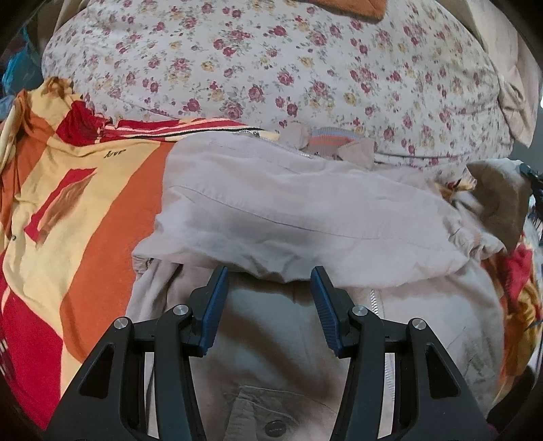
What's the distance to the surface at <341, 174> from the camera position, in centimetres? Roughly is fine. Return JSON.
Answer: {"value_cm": 24}
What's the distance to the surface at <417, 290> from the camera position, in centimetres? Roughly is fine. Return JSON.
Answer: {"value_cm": 17}
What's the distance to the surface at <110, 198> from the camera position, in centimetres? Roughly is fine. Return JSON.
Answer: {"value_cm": 19}
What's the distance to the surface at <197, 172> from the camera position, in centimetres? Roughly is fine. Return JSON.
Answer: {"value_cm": 18}
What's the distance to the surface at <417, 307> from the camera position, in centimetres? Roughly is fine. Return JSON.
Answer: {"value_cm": 15}
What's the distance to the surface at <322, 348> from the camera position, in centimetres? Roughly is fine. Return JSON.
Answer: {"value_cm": 12}
